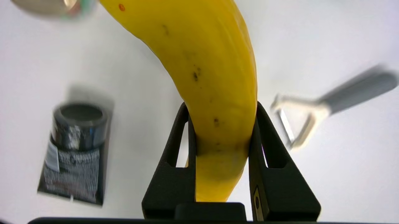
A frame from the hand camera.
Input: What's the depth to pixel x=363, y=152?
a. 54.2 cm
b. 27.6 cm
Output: b
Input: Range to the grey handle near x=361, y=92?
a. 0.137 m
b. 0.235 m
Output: b
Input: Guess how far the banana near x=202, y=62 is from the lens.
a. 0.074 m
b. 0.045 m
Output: a
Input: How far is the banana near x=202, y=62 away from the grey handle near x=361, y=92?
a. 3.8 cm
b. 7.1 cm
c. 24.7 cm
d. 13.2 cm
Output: c
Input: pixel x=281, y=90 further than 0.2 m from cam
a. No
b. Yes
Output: b
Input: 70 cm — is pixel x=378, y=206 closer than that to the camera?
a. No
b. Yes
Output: b
